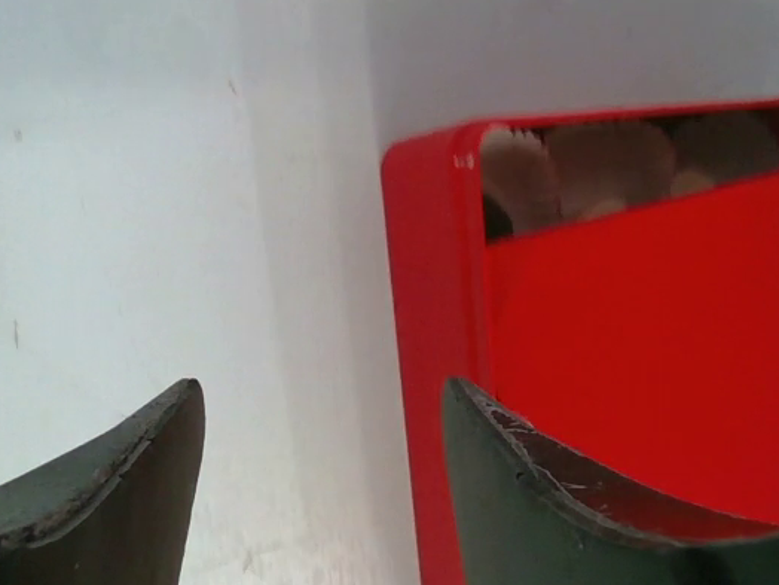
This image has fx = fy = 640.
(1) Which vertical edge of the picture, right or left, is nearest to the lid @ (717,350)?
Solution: right
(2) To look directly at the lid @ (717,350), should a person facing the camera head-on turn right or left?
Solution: left
